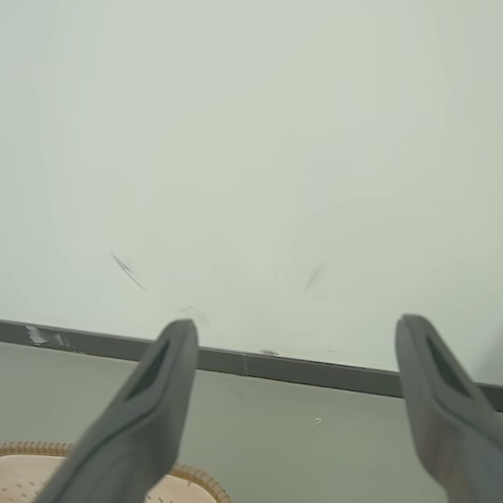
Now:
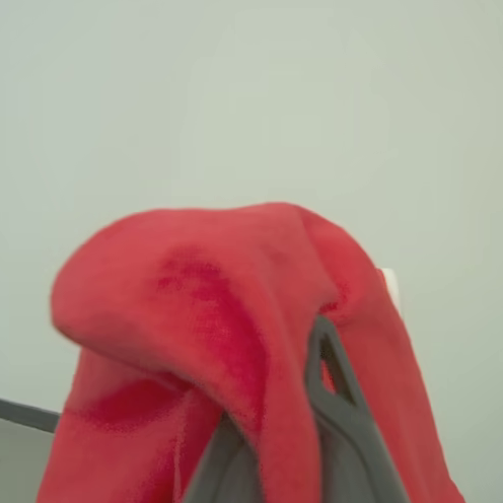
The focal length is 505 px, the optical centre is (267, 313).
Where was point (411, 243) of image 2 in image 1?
[362, 76]
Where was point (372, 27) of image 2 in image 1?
out of view
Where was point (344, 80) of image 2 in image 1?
out of view
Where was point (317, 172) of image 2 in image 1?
out of view
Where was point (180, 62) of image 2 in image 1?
out of view
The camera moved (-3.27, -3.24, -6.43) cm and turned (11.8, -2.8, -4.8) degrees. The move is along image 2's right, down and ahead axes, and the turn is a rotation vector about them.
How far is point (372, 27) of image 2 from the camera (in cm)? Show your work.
In image 1: out of view, so can't triangulate
Estimated depth ≈ 45.4 cm
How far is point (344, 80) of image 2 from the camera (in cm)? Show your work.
In image 1: out of view, so can't triangulate
Estimated depth ≈ 48.2 cm
